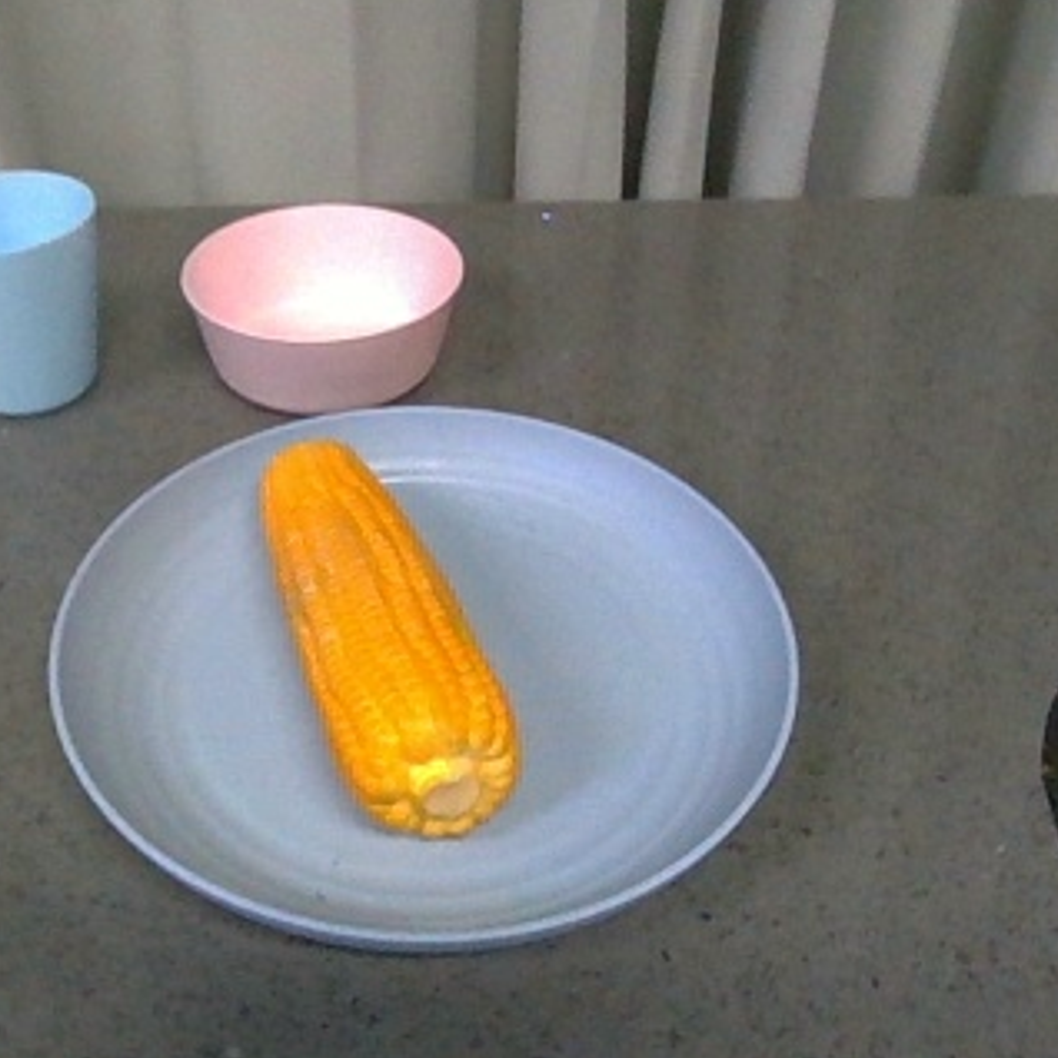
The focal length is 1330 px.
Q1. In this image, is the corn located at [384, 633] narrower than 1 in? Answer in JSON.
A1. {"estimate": false}

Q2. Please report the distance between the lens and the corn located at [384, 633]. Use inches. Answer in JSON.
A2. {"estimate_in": 14.6}

